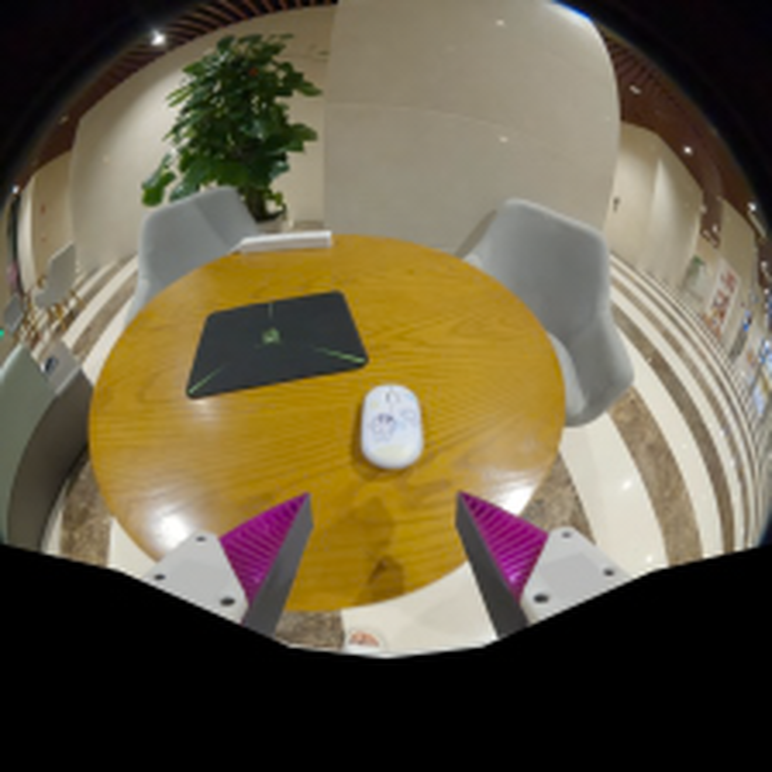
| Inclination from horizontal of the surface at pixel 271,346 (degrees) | 2 |
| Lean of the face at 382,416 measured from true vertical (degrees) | 83 |
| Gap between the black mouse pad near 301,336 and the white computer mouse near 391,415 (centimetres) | 6.5 |
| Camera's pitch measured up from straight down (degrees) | 44 |
